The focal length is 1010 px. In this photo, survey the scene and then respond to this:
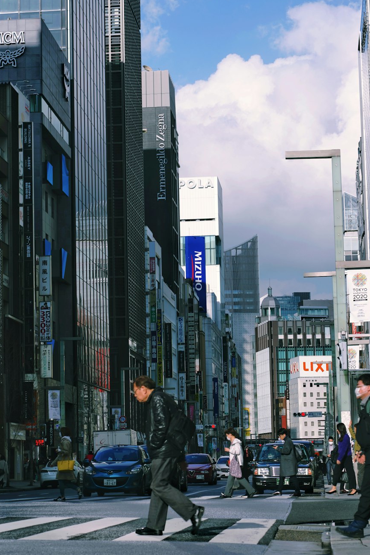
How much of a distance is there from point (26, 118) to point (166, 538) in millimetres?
61851

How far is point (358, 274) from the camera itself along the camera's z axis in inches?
1315

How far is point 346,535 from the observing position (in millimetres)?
10481

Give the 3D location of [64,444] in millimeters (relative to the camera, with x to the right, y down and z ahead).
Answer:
(-2673, 3698, 22357)

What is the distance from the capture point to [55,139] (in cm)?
7461

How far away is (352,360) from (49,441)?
28.6 metres

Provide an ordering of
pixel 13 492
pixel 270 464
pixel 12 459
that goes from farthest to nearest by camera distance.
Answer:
pixel 12 459 → pixel 13 492 → pixel 270 464

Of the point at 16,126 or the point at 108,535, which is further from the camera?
the point at 16,126

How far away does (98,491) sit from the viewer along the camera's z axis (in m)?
26.3

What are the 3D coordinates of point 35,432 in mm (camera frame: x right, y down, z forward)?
(-9429, 9795, 63640)

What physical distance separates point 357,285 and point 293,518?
19.3 metres

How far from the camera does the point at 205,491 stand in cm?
3290

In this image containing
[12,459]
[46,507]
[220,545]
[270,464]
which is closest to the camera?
[220,545]

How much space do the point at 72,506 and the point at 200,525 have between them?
6754mm

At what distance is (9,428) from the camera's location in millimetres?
56598

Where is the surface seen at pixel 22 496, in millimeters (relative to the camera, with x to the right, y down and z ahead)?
(-4699, 6350, 29206)

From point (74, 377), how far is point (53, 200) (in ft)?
45.2

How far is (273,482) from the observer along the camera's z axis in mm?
29154

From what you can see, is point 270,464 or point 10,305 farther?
point 10,305

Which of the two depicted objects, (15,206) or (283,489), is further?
(15,206)

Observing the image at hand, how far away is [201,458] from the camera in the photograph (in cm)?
4271

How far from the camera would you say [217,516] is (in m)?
15.1

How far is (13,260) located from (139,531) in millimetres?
54930
